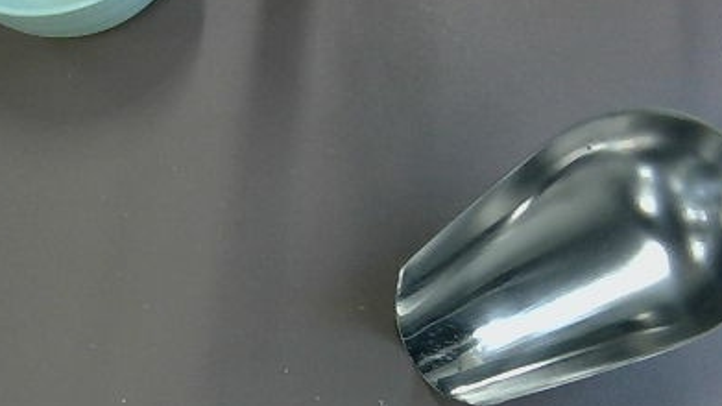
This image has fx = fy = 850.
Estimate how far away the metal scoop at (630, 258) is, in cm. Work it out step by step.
Physical size ≈ 9.8 cm
Endpoints: (587, 122), (661, 353)
Apparent size = sqrt((661 - 587)^2 + (353 - 122)^2) = 243 px
Depth = focal length * physical size / apparent size = 850 * 9.8 / 243 = 34.3 cm
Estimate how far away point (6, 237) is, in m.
0.42
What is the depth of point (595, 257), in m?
0.35
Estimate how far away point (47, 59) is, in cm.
43.7
